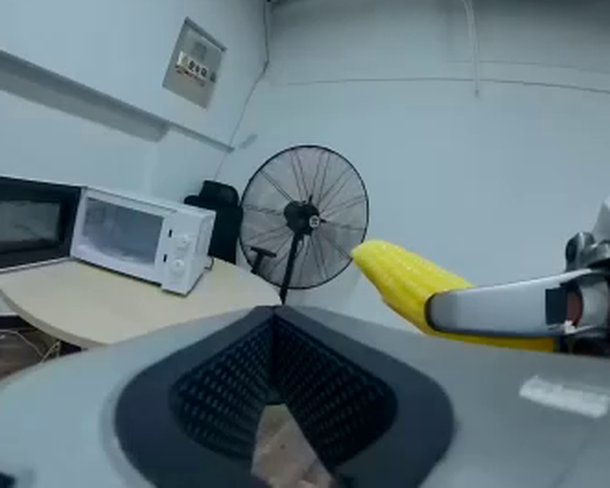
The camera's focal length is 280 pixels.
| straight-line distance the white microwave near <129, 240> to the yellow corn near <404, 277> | 113.6 centimeters. |
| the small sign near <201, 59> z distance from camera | 168.2 centimeters. |
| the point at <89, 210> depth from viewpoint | 78.7 centimeters. |
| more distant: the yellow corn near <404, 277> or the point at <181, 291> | The point at <181, 291>. |
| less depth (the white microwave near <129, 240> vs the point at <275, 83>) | The white microwave near <129, 240>. |
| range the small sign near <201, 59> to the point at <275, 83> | 70.2 centimeters. |
